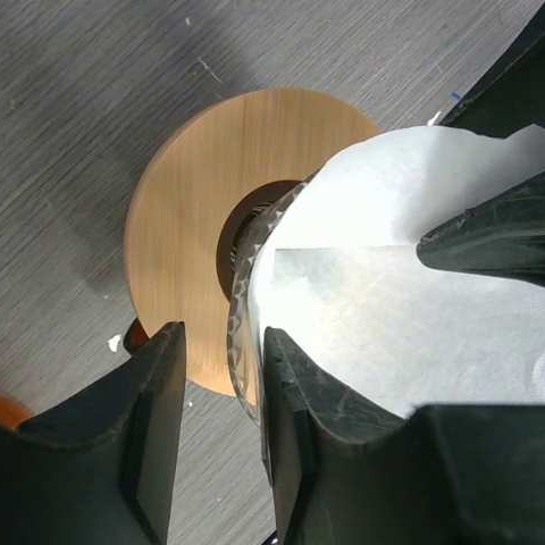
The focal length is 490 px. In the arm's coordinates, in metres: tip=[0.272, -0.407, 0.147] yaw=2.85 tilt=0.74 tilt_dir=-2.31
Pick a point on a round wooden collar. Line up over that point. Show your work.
Round wooden collar: pixel (265, 136)
Where the gripper would land: (191, 307)
Error right in the image ≈ 0.027 m
Error up in the image ≈ 0.060 m
Image right, in the arm's axes = (cos(yaw), sin(yaw)) = (cos(2.85), sin(2.85)) = (-0.958, 0.287)
Image up, in the arm's axes = (-sin(yaw), cos(yaw)) = (-0.287, -0.958)
Move = error right × image right + error up × image up = 0.027 × (-0.958, 0.287) + 0.060 × (-0.287, -0.958) = (-0.043, -0.050) m
Goal = tip + move = (0.272, -0.407) + (-0.043, -0.050) = (0.229, -0.457) m
Length of the move = √((-0.043)² + (-0.050)²) = 0.066 m
Lined up before moving (within 0.02 m)? 0.066 ≥ 0.02, so no
